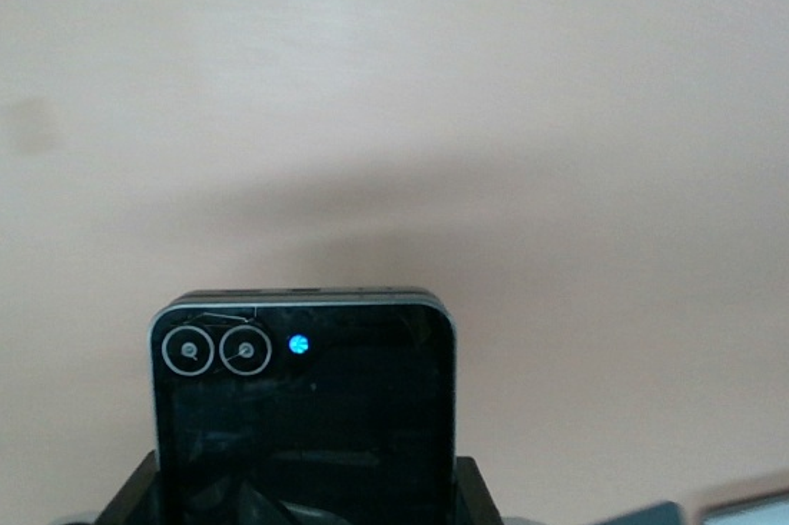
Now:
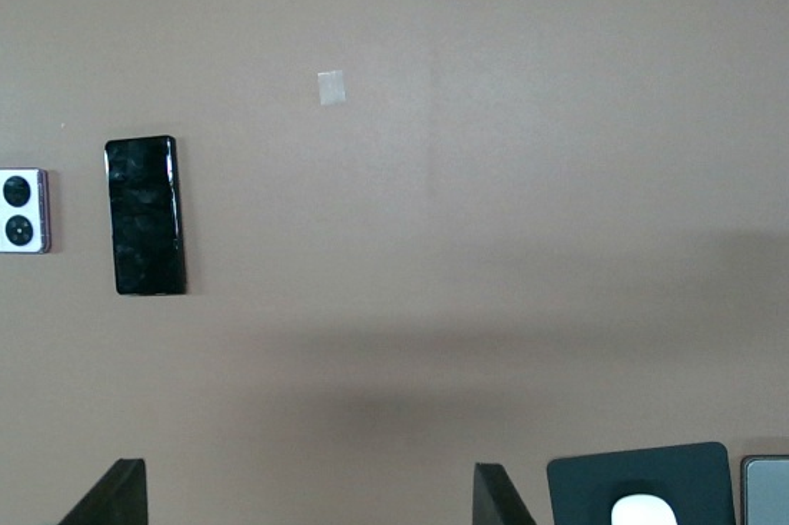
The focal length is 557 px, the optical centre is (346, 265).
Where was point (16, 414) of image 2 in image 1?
out of view
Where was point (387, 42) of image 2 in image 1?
[104, 42]
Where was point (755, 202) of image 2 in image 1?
[687, 199]
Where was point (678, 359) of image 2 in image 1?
[610, 418]
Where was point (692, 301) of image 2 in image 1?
[620, 343]
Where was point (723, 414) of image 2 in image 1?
[672, 468]
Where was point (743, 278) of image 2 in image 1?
[681, 302]
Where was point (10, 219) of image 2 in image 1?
out of view
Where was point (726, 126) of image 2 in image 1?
[640, 98]
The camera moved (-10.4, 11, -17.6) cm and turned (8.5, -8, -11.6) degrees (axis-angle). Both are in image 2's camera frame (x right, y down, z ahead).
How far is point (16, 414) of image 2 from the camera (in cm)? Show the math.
Match in image 1: out of view, so can't triangulate
Estimated depth ~ 60.9 cm
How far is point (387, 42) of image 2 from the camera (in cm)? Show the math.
Match in image 1: (104, 42)
Lens distortion: small
Without the rotation = (104, 42) rotated by (-8.5, 8, 11.6) degrees = (237, 108)
Shift in x = 237 - 387 = -150 px
Pixels from centre = 237 - 346 = -109 px
Depth = (focal length * move right - pixels from centre * move ahead) / shift = (557 * (-10.4) - (-109) * (-17.6)) / (-150) = (-5792.8 - 1918.4) / (-150) = -7711.2 / (-150) = 51.4 cm
